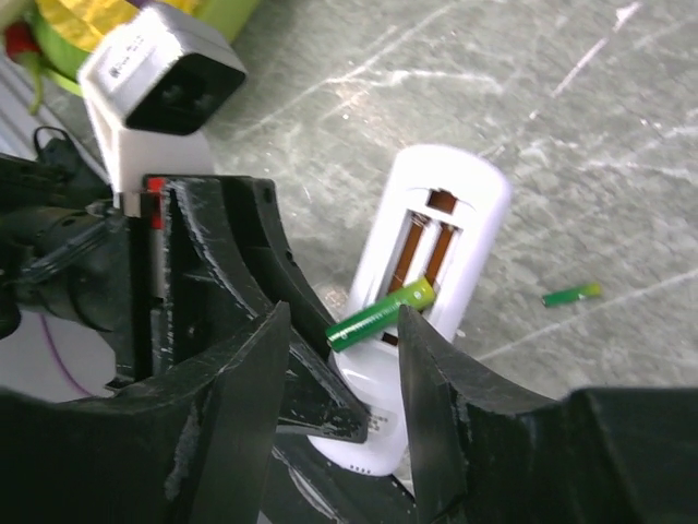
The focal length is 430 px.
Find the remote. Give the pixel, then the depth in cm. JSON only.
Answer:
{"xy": [442, 218], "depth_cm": 15.1}

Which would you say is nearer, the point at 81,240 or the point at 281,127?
the point at 81,240

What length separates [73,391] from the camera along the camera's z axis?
17.82 inches

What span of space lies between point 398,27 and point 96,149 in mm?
335

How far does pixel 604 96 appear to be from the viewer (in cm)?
35.0

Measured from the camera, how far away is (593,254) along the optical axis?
350 millimetres

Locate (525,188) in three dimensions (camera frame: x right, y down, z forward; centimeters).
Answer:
(14.2, -6.0, 36.2)

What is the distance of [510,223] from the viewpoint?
1.195ft

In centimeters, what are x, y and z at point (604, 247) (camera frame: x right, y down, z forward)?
(20.3, -1.0, 34.9)

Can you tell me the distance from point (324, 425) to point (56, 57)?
1.256ft

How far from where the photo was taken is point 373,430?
17.5cm

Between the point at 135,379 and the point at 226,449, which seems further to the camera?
the point at 135,379

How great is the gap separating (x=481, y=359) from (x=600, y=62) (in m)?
0.266

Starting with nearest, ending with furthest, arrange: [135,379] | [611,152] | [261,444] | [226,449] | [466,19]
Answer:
1. [226,449]
2. [261,444]
3. [135,379]
4. [611,152]
5. [466,19]

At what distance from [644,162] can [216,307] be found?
349mm

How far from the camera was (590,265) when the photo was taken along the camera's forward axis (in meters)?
0.351

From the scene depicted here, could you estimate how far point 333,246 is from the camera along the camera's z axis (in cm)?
39.7

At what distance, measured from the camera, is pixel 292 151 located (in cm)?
40.6
